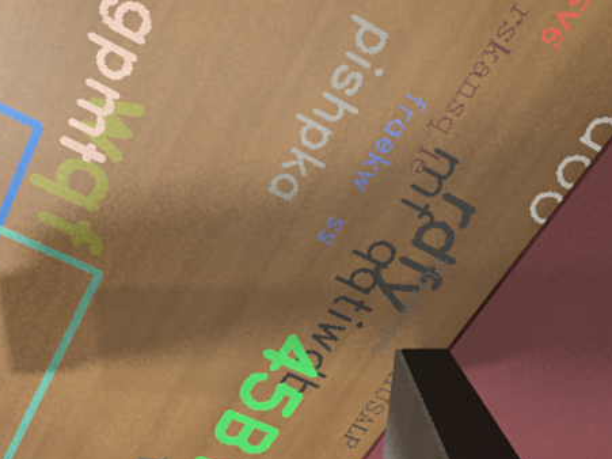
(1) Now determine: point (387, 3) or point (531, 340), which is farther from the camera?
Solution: Point (531, 340), it's more distant.
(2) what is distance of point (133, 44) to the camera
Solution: It's 10 centimetres away.
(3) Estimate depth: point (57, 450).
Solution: It's roughly 13 centimetres from the lens.
